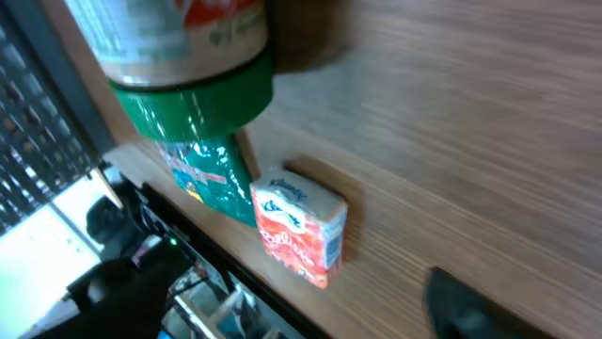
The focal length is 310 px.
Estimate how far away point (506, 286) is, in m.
0.132
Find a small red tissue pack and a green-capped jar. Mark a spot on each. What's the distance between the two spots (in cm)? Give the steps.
Small red tissue pack: at (301, 226), depth ≈ 17.4 cm
Green-capped jar: at (183, 65), depth ≈ 10.1 cm
Difference across the image ≈ 7.8 cm
Depth difference = 17.4 − 10.1 = 7.3 cm
Total distance = √(difference across the image² + depth difference²) = √(7.8² + 7.3²) = 10.7 cm
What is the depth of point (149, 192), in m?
0.527
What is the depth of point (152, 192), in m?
0.527
